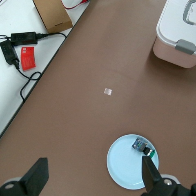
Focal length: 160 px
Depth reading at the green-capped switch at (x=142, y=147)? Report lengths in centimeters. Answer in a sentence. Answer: That's 54.8 centimetres.
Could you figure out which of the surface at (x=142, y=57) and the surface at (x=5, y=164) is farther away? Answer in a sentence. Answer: I think the surface at (x=142, y=57).
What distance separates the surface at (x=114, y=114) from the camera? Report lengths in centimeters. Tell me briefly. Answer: Approximately 61.8 centimetres.
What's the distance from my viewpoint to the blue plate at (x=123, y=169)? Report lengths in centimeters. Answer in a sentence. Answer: It's about 55.7 centimetres away.
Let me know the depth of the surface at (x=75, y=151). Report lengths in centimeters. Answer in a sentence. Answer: The depth is 58.3 centimetres.
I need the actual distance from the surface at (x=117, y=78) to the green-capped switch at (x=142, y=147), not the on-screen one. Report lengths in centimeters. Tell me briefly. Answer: Around 28.8 centimetres.
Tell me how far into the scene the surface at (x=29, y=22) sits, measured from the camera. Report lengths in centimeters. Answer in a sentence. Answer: The camera is 76.5 centimetres from the surface at (x=29, y=22).
